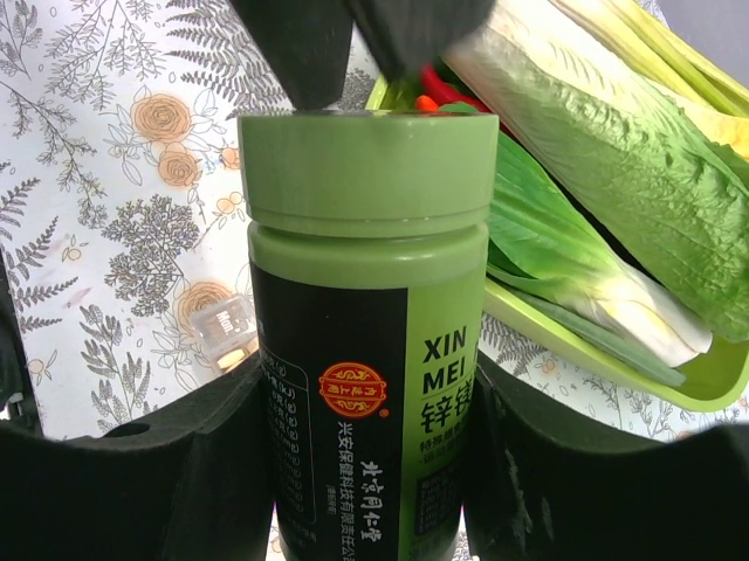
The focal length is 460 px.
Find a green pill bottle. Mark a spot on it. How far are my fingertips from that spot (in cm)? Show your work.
Where the fingertips would meet: at (370, 344), depth ≈ 14.9 cm
Green pill bottle: at (370, 203), depth ≈ 7.2 cm
Forward = object depth - fingertip depth = 7.2 - 14.9 = -7.7 cm
Right of the fingertips ≈ 0.1 cm
Down from the fingertips ≈ -3.2 cm
Distance = sqrt(forward^2 + right^2 + down^2) = sqrt((-7.7)^2 + 0.1^2 + (-3.2)^2) = 8.3 cm
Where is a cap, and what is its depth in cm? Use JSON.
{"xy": [363, 174], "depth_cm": 7.0}
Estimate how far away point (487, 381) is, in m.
0.102
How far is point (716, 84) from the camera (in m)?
0.381
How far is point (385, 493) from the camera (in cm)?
9.2
